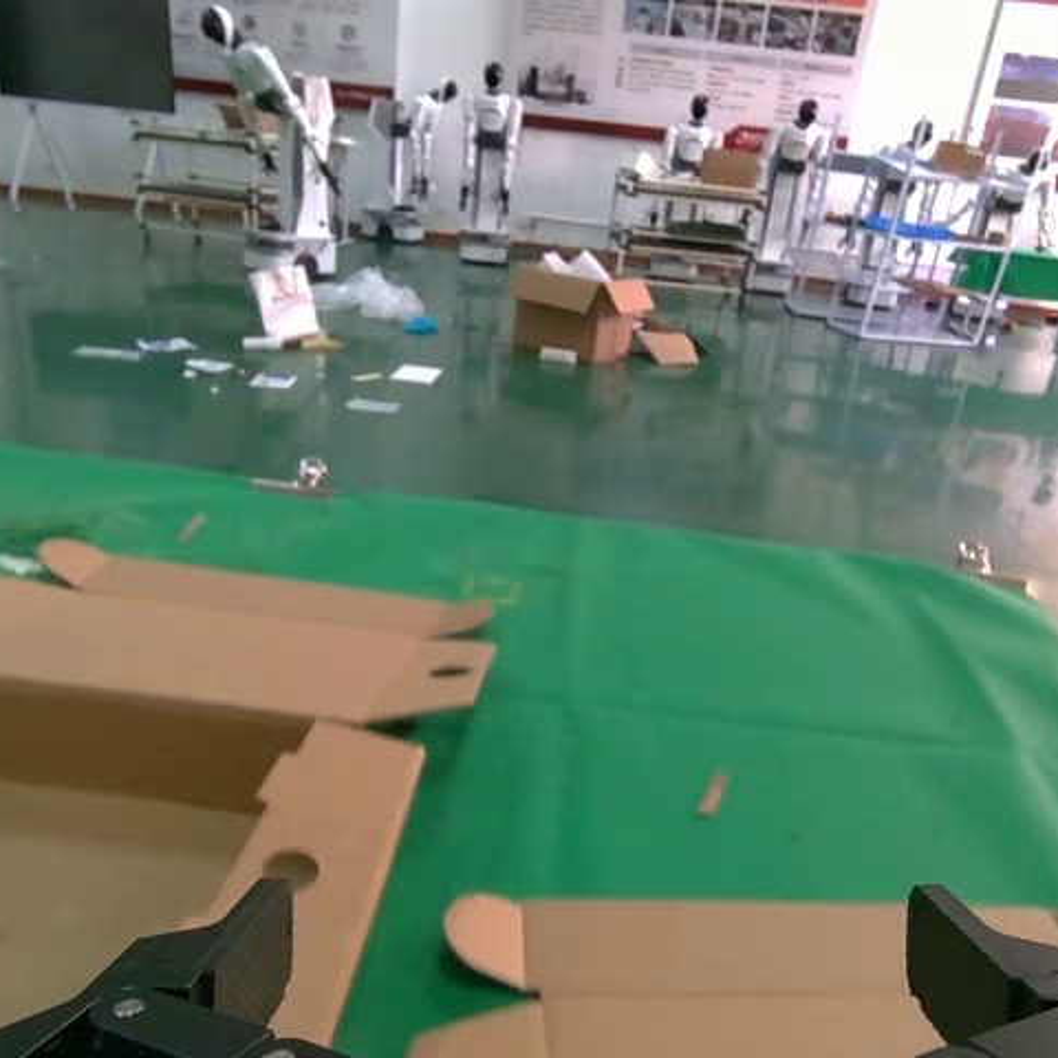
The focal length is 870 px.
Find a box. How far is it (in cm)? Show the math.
Pixel: (576, 314)
Endpoints: (517, 306), (633, 324)
Span in the image = √((633 - 517)² + (324 - 306)²) = 117 px
Real span ≈ 56.8 cm
Depth = focal length · real span / span in the image = 870 · 56.8 / 117 = 422.4 cm
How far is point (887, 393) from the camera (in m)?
4.198
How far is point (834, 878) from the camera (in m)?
0.411
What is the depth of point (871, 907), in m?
0.391
